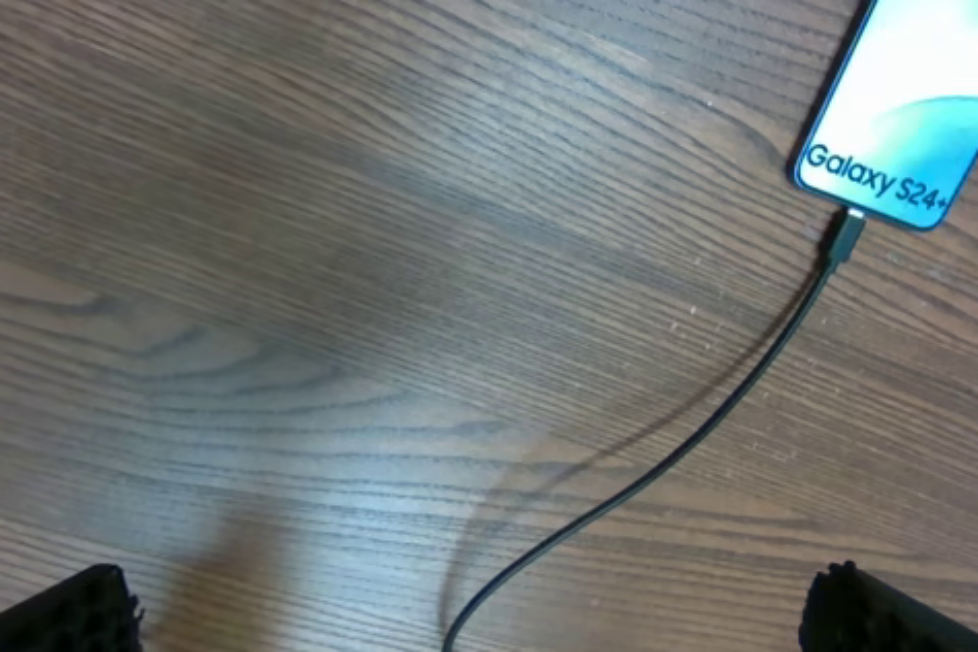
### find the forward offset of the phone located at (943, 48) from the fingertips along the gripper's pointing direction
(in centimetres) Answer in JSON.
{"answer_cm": 22.1}

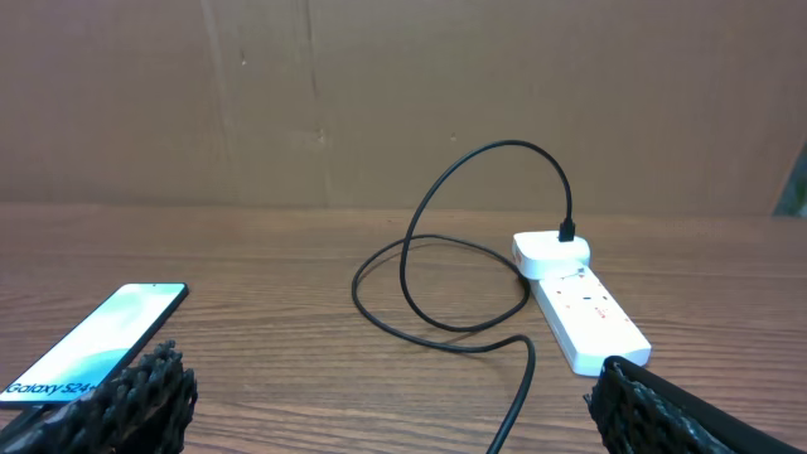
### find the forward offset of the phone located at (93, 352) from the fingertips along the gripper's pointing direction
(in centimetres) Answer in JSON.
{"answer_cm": 20.0}

